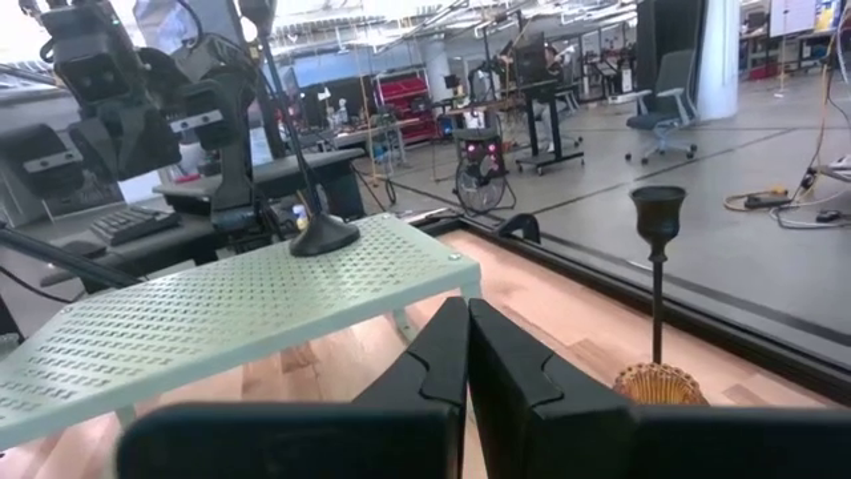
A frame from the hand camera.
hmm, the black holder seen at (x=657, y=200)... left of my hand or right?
right
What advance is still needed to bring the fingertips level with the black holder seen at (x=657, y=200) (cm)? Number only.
15.2
